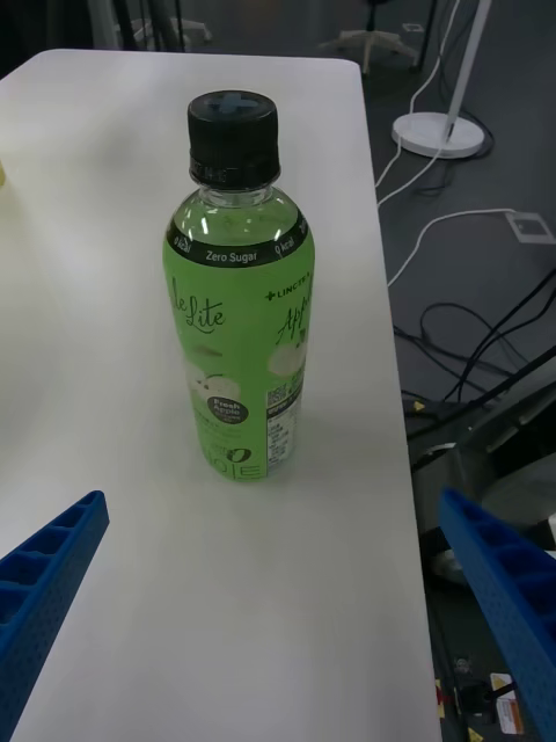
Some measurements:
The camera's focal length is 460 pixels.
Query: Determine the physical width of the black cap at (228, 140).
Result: 2.9 cm
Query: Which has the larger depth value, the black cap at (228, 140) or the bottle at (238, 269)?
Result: the bottle
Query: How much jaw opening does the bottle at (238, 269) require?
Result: 5.8 cm
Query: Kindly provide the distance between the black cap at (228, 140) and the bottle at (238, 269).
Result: 4.2 cm
